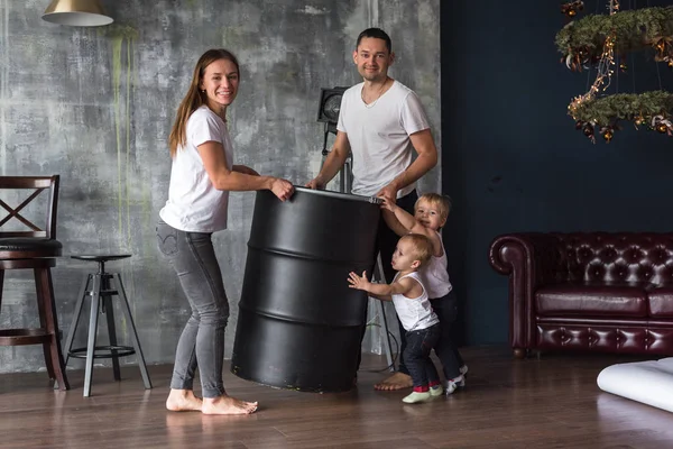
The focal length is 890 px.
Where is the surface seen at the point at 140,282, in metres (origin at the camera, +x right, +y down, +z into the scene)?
(-1.09, 0.32, 4.96)

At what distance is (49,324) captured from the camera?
426cm

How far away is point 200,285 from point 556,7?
3584mm

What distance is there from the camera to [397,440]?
10.4ft

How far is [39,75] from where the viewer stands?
477 centimetres

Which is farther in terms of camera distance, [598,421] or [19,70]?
[19,70]

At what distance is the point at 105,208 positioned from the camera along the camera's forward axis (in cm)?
490

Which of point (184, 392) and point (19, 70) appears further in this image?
point (19, 70)

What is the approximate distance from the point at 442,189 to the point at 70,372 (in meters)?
2.51

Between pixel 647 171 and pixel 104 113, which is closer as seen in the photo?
pixel 104 113

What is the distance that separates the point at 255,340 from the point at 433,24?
8.76 feet

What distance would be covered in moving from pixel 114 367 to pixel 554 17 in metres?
3.64

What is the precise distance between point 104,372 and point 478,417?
2144mm

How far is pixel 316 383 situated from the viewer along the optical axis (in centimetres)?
359

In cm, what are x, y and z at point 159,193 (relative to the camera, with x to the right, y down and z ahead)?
(-99, -17, 498)

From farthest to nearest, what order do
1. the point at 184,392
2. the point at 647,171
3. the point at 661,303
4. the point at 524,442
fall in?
the point at 647,171 > the point at 661,303 > the point at 184,392 > the point at 524,442

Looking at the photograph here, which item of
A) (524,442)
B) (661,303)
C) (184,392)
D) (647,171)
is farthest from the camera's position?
(647,171)

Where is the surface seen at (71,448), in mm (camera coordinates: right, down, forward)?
(-927, 782, 3107)

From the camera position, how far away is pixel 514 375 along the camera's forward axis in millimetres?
4504

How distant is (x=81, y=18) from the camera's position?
4703 millimetres

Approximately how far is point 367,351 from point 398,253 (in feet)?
5.51

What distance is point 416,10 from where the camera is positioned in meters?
5.42

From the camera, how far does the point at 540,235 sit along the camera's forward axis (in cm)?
527
